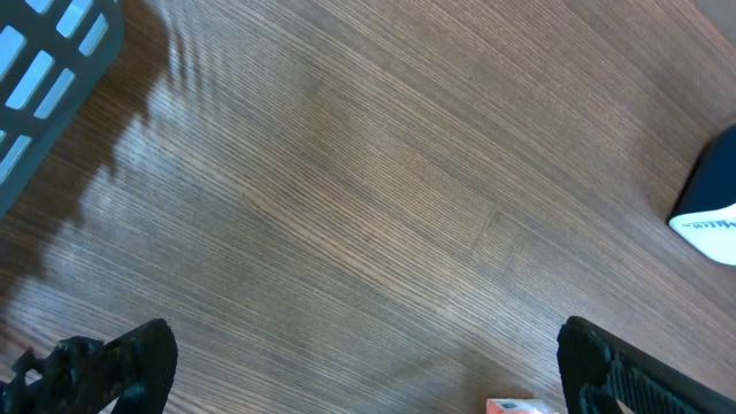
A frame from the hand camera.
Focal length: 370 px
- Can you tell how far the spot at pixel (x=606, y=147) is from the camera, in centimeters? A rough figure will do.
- approximately 32 cm
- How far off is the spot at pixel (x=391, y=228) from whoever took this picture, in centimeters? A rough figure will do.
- approximately 27 cm
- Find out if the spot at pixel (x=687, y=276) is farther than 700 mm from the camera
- no
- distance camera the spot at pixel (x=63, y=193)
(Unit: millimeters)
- approximately 220 mm
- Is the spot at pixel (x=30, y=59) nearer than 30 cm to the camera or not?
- yes
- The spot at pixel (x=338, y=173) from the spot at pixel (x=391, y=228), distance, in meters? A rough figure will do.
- approximately 0.06 m
